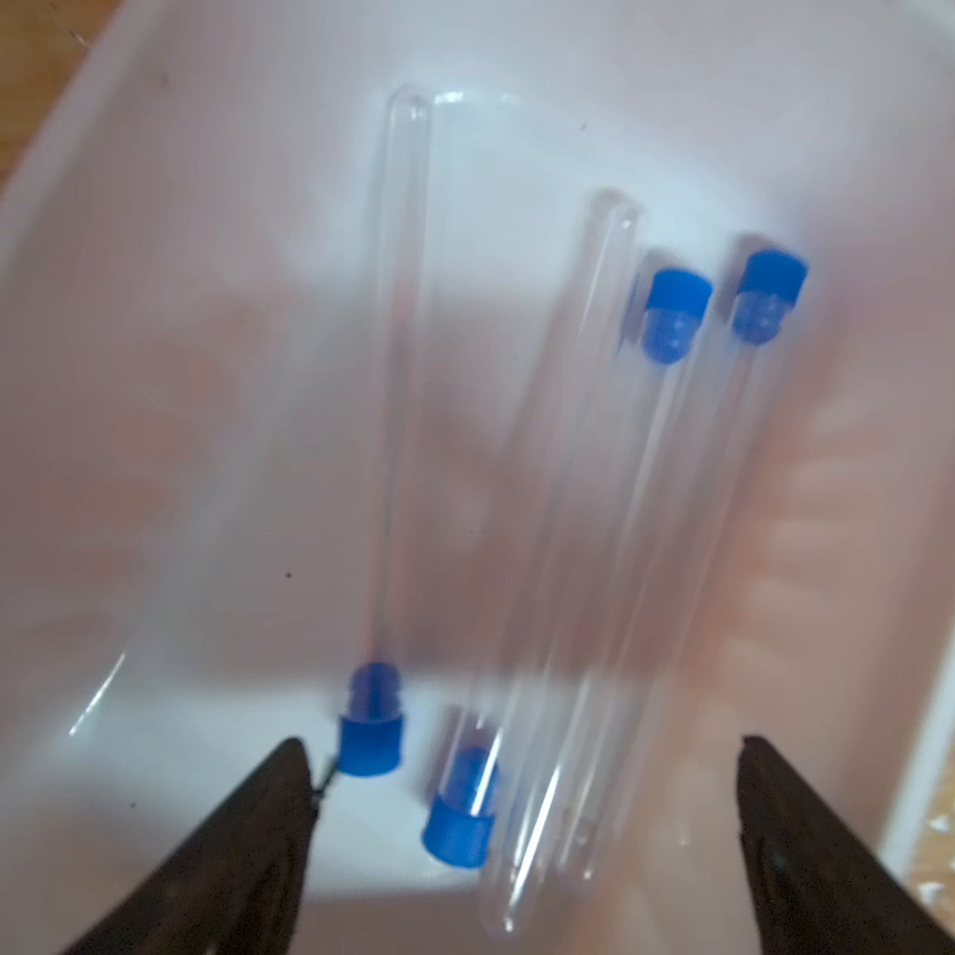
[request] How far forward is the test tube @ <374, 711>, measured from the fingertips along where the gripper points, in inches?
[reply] about 1.3 in
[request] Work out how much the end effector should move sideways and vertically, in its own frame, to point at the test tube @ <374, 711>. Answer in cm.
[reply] left: 3.9 cm, down: 2.6 cm
